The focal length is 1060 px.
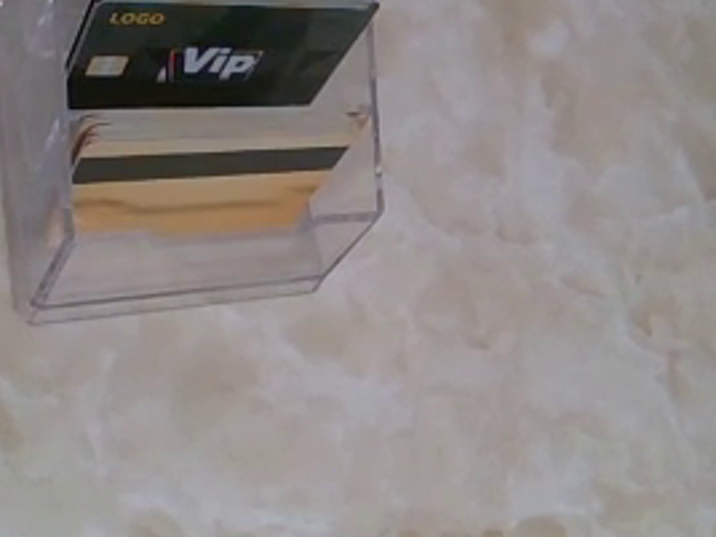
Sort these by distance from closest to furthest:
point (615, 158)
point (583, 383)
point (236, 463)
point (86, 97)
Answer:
point (86, 97) < point (236, 463) < point (583, 383) < point (615, 158)

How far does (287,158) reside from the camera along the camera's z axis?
311 mm

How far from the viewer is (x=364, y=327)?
373 mm

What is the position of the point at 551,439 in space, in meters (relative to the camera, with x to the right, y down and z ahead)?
(0.071, 0.063, 0.413)

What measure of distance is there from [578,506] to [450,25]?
0.190 m

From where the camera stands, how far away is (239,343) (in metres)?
0.345

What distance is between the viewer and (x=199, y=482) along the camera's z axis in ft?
1.085

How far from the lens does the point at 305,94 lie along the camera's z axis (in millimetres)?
336

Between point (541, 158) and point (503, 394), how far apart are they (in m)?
0.097

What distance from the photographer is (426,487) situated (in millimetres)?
378

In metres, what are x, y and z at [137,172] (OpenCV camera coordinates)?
(-0.061, -0.027, 0.285)

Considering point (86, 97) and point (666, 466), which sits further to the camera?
point (666, 466)

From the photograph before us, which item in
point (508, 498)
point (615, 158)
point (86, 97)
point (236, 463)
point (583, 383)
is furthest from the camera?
point (615, 158)

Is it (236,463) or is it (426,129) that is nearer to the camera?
(236,463)

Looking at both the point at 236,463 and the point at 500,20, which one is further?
the point at 500,20

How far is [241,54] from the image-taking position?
0.996 ft

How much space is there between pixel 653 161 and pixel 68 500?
0.290 meters

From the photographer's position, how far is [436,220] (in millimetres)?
398

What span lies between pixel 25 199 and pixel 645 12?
0.305 m

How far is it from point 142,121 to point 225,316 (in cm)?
8.8

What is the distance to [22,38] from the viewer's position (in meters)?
0.290

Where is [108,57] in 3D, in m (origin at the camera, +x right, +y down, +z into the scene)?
(-0.069, -0.058, 0.282)

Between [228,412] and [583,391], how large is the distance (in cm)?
15.4
